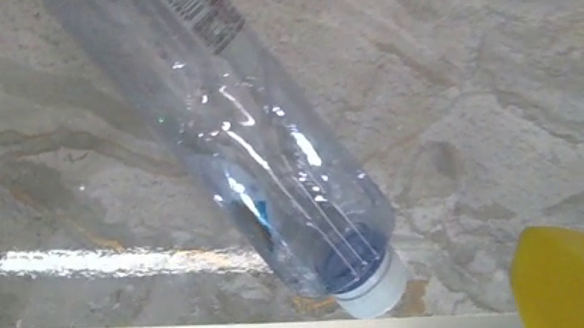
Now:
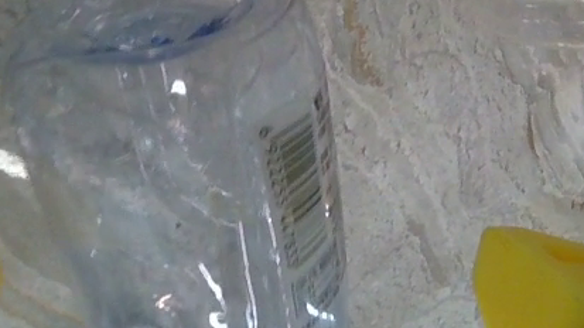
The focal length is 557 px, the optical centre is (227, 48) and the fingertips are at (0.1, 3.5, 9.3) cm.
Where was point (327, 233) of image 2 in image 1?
[204, 5]
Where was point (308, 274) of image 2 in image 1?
[201, 24]
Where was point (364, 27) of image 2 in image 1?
out of view
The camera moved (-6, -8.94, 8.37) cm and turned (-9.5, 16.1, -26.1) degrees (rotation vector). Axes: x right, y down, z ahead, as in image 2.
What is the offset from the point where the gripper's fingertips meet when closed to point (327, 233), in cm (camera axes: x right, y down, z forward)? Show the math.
Same point in image 1: (204, 5)
Lens distortion: small
With the camera's turn undone = (204, 5) rotated by (9.5, -16.1, 26.1) degrees = (89, -135)
Shift in y = -135 - 233 = -368 px
Pixels from centre = -135 - 48 = -183 px
Depth = (focal length * move down - pixels from centre * move ahead) / shift = (557 * (-8.94) - (-183) * 8.37) / (-368) = (-4979.58 - (-1531.71)) / (-368) = -3447.87 / (-368) = 9.4 cm
Right of the camera = (x - centre x) * depth / focal length = (327 - 227) * 9.4 / 557 = 1.7 cm
Down from the camera = (y - centre y) * depth / focal length = (233 - 48) * 9.4 / 557 = 3.1 cm
From the fingertips = (right, down, depth) - fingertips = (1.7, 3.1, 9.4) - (0.1, 3.5, 9.3) = (1.6, -0.4, 0.1) cm
Between the fingers? yes
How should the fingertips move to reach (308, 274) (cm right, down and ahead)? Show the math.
Same point in image 1: (201, 24)
Lens distortion: small
With the camera's turn undone = (201, 24) rotated by (9.5, -16.1, 26.1) degrees = (77, -118)
Shift in y = -118 - 274 = -392 px
Pixels from centre = -118 - 48 = -166 px
Depth = (focal length * move down - pixels from centre * move ahead) / shift = (557 * (-8.94) - (-166) * 8.37) / (-392) = (-4979.58 - (-1389.42)) / (-392) = -3590.16 / (-392) = 9.2 cm
Right of the camera = (x - centre x) * depth / focal length = (308 - 227) * 9.2 / 557 = 1.3 cm
Down from the camera = (y - centre y) * depth / focal length = (274 - 48) * 9.2 / 557 = 3.7 cm
From the fingertips = (right, down, depth) - fingertips = (1.3, 3.7, 9.2) - (0.1, 3.5, 9.3) = (1.2, 0.2, -0.1) cm
Between the fingers? yes
